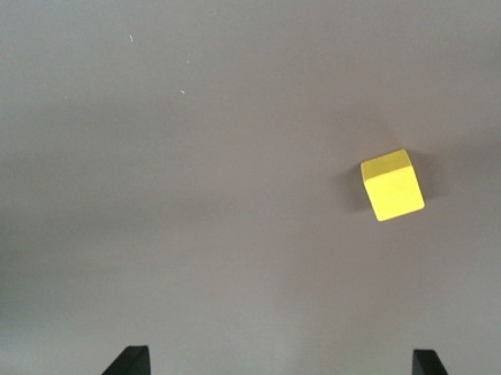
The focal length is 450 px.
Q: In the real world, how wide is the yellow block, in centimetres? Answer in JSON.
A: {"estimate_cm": 5.0}
